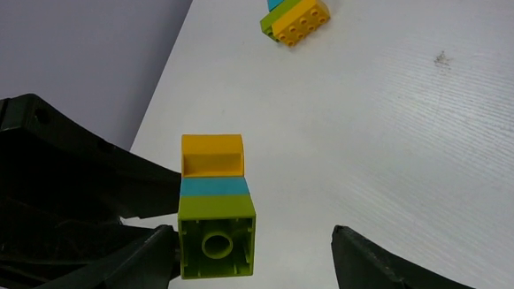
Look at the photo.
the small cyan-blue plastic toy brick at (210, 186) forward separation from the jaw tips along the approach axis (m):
0.026
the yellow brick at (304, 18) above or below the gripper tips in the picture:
above
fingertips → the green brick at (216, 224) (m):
0.016
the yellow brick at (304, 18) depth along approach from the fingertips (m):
0.331
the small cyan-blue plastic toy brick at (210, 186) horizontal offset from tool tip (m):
left: 0.020
